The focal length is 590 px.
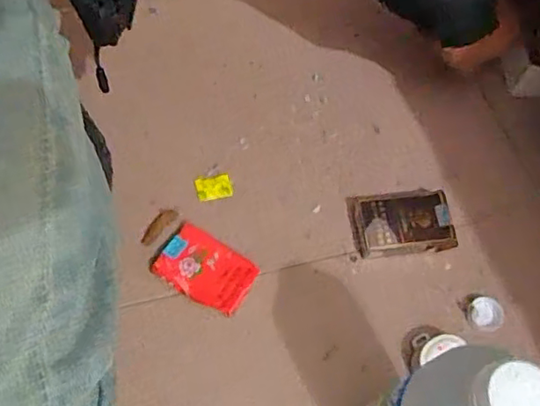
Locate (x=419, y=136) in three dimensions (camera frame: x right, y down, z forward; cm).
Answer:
(16.9, -7.5, 65.9)

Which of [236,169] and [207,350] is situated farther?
[236,169]

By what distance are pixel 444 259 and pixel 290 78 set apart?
10.50 inches

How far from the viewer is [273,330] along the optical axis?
21.43 inches

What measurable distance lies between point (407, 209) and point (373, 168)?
0.235ft

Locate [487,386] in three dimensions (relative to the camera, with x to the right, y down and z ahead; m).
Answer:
(0.107, 0.090, 0.290)

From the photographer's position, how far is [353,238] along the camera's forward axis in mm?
583

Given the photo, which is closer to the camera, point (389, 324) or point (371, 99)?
point (389, 324)

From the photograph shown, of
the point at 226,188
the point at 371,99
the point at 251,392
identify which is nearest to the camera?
the point at 251,392

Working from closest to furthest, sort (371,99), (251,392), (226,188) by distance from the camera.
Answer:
(251,392) → (226,188) → (371,99)

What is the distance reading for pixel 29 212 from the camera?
0.705ft

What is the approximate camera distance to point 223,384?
1.720 feet

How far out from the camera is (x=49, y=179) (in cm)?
22.6

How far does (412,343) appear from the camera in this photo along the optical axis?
0.544 metres

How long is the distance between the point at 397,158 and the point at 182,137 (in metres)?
0.235

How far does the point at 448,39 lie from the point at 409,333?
26.5 centimetres

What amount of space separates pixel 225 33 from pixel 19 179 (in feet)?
1.742

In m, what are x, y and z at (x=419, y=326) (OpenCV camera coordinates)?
(0.141, 0.116, 0.556)

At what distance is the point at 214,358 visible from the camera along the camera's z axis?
0.532 m

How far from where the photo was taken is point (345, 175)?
0.627 meters

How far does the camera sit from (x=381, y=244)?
573mm

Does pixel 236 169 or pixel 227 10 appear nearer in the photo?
pixel 236 169

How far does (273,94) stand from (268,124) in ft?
0.133
